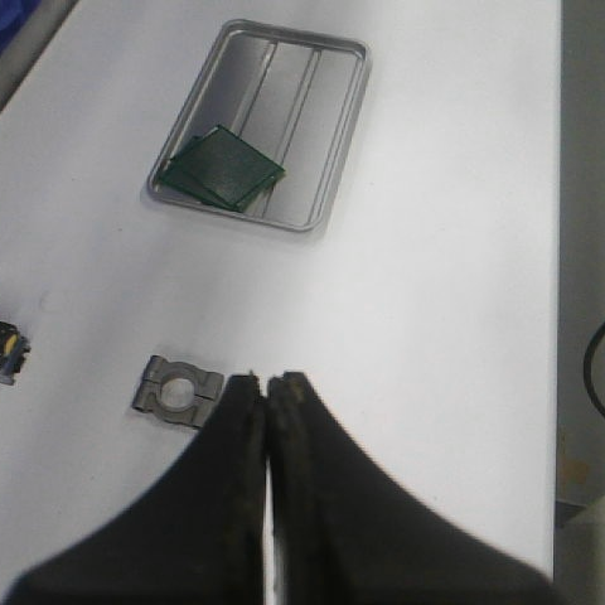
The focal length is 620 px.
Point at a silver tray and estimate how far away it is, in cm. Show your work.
Pixel: (281, 87)
Endpoints: (184, 104), (349, 141)
Size in pixels = sqrt((349 - 184)^2 + (141 - 104)^2) = 169 px
Physical size ≈ 15.1 cm
Depth = focal length * physical size / size in pixels = 620 * 15.1 / 169 = 55.4 cm
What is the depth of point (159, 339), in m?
0.437
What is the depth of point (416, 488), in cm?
38.0
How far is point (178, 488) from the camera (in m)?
0.080
